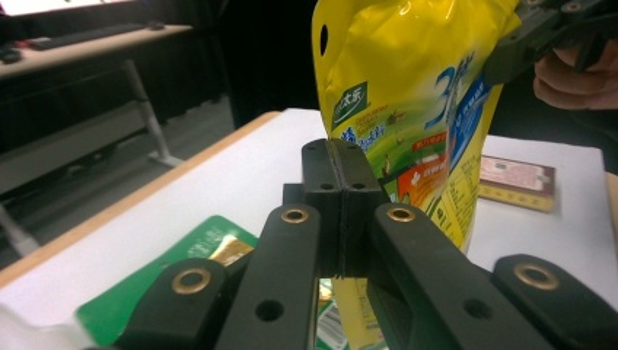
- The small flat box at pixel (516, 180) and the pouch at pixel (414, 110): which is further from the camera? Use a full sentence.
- Ranking the small flat box at pixel (516, 180) and the pouch at pixel (414, 110) by depth, the farther comes out as the small flat box.
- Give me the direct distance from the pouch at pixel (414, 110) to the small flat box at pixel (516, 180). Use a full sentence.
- Between the pouch at pixel (414, 110) and the small flat box at pixel (516, 180), the distance is 293 millimetres.
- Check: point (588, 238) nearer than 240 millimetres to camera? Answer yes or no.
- no
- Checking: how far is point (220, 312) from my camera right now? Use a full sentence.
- In this image, the depth of point (220, 312) is roughly 56 millimetres.
